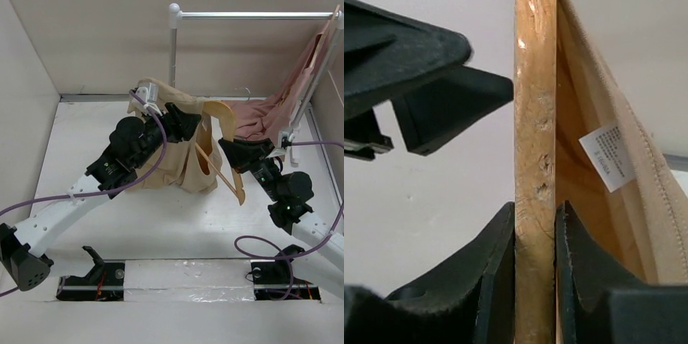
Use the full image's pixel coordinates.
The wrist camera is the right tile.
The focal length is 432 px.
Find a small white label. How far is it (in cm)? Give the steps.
Pixel: (610, 158)
Edge pixels: (596, 130), (626, 183)
Span in the image = √((626 − 596)² + (183 − 130)²) = 61 px
Physical span ≈ 2.5 cm
Distance = focal length × physical span ÷ span in the image = 432 × 2.5 ÷ 61 = 17.7 cm
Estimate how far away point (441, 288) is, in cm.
7.8
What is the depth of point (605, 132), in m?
0.163
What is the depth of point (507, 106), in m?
0.877
